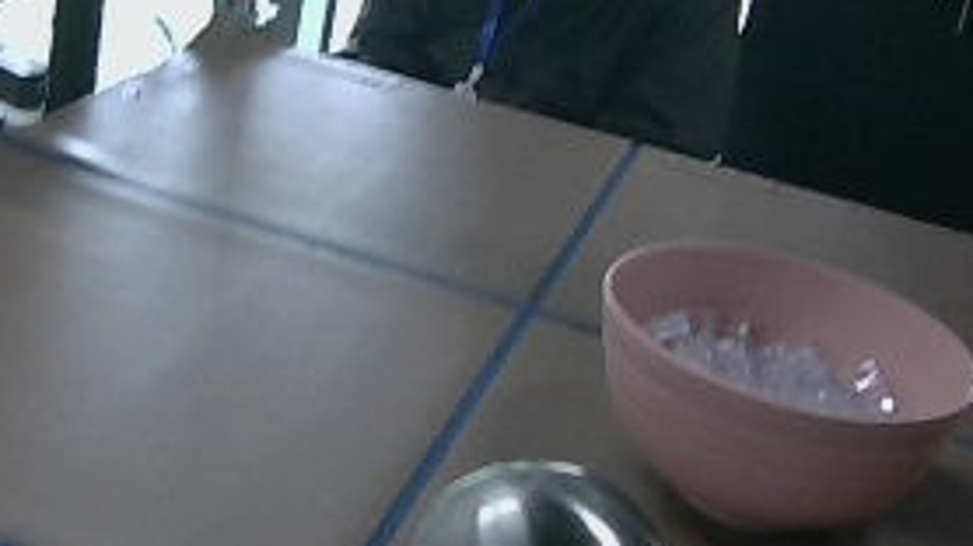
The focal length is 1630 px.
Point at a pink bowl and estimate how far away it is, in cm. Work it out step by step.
Pixel: (757, 463)
Edges: (603, 340), (940, 446)
Apparent span = √((940 - 603)² + (446 - 340)²) = 353 px
True span ≈ 16.9 cm
Depth = focal length × true span / apparent span = 1630 × 16.9 / 353 = 78.0 cm
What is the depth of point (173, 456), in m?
0.784
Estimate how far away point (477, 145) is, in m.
1.292
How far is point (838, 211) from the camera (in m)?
1.322
